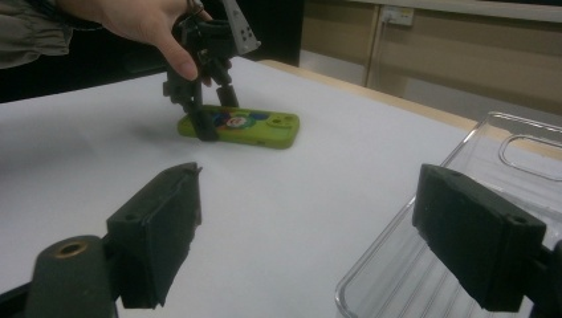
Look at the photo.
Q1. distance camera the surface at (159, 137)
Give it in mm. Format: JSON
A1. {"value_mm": 369}

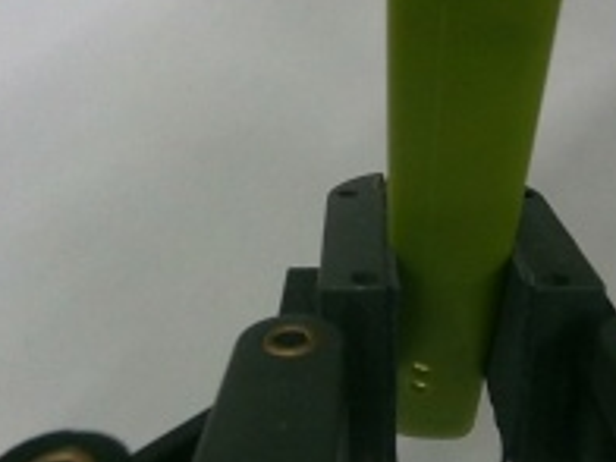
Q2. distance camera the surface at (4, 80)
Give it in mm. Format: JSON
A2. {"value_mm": 205}

